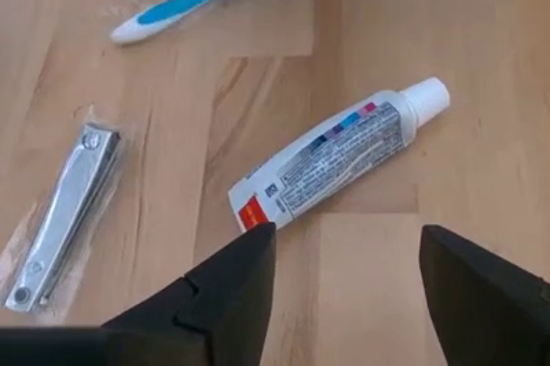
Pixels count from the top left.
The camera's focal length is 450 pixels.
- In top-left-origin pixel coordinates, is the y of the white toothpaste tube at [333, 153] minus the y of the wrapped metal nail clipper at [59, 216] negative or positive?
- negative
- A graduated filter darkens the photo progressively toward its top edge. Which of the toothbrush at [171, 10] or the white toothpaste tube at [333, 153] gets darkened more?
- the toothbrush
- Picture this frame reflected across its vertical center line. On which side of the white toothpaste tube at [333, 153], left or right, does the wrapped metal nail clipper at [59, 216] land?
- right
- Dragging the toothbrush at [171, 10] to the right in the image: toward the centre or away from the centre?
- toward the centre
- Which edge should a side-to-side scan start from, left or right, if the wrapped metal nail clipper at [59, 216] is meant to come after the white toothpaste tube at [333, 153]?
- right
